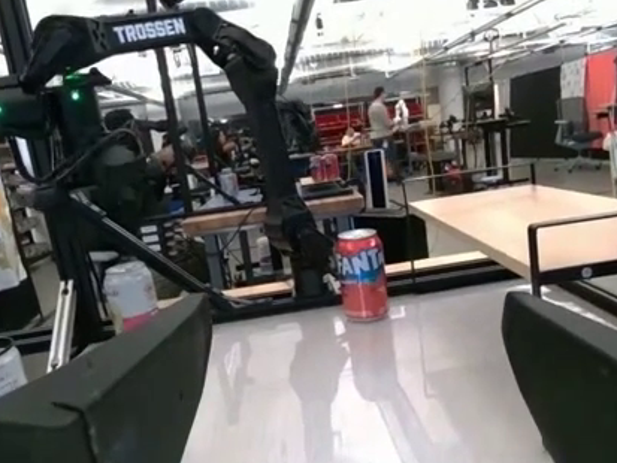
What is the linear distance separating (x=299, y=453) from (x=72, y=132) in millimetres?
450

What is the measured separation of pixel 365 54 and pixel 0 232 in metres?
3.386

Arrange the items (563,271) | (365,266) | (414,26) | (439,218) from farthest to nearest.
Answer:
(414,26), (365,266), (439,218), (563,271)

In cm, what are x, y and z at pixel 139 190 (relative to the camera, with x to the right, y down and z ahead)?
(-22.6, -5.5, 65.1)

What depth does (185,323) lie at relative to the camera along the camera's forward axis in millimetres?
90

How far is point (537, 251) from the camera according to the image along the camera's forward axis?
34.0cm

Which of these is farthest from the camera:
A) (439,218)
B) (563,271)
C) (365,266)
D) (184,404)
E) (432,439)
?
(365,266)

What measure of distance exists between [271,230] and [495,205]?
0.333 metres

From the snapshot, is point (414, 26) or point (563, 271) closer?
point (563, 271)

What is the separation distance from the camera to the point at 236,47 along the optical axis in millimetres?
685

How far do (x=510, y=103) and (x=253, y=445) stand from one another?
4.718m

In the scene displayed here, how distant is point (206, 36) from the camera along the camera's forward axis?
665 mm

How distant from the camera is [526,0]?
4547 millimetres

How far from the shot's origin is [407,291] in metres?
0.779

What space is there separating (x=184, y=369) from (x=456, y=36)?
5113 mm

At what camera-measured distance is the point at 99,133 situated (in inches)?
23.35

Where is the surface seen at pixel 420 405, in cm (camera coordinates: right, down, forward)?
(10.7, 16.6, 45.6)

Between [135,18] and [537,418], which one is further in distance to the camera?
[135,18]

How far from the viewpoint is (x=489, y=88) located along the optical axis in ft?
14.374

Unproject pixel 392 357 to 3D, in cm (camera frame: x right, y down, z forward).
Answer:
(9.8, 14.7, 56.1)

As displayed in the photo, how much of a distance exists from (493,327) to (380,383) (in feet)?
0.607

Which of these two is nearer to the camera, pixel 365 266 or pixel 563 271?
pixel 563 271

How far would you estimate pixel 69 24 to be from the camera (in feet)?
1.824
